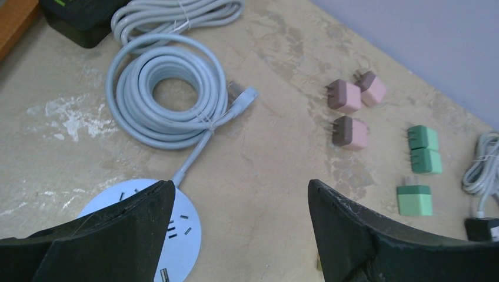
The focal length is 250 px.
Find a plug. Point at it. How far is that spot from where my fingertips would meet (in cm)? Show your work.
Where the fingertips would meet: pixel (239, 186), depth ≈ 14.8 cm
Plug: pixel (343, 92), depth ≈ 37.7 cm
Forward = object depth - fingertip depth = 37.7 - 14.8 = 22.9 cm
Right of the fingertips ≈ 14.3 cm
Down from the fingertips ≈ -10.1 cm
Straight-line distance = √(forward² + right² + down²) = √(22.9² + 14.3² + (-10.1)²) = 28.8 cm
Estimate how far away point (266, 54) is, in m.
0.37
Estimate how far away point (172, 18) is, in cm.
28.5
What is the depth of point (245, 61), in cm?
34.8
